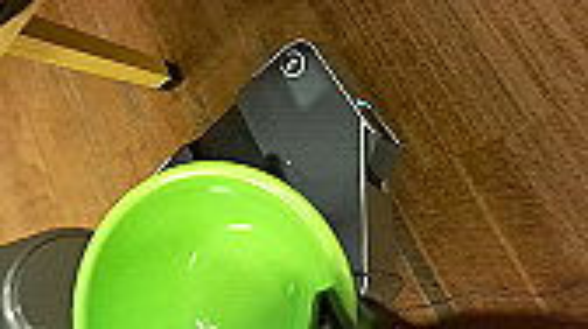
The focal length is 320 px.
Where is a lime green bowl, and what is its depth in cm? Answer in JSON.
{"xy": [211, 253], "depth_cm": 18.8}
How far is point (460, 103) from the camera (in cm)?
78.8
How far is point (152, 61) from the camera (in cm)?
104.7
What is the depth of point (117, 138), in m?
1.349
